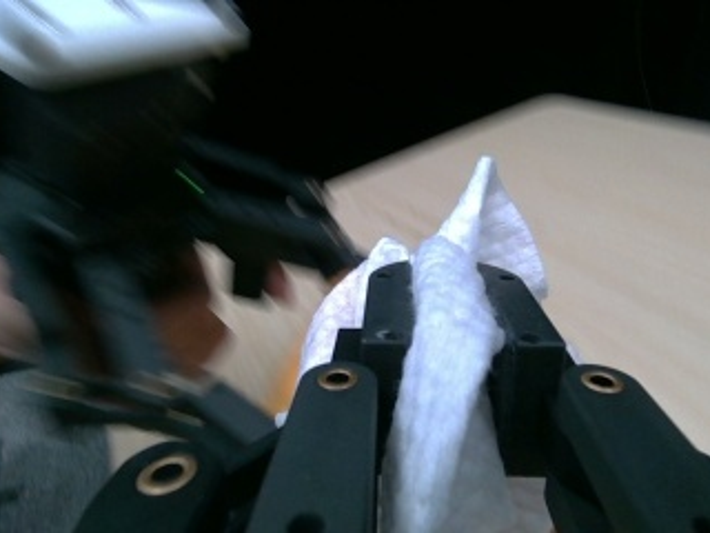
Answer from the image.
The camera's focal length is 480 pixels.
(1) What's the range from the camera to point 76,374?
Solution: 12.0 centimeters
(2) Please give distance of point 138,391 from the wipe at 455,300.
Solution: 8.3 centimeters
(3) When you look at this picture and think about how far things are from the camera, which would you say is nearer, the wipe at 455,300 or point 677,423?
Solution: the wipe at 455,300
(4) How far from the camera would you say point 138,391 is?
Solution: 12.1 centimeters
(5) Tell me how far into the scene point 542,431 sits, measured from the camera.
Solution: 7.2 centimeters
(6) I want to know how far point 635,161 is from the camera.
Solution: 44.5 centimeters
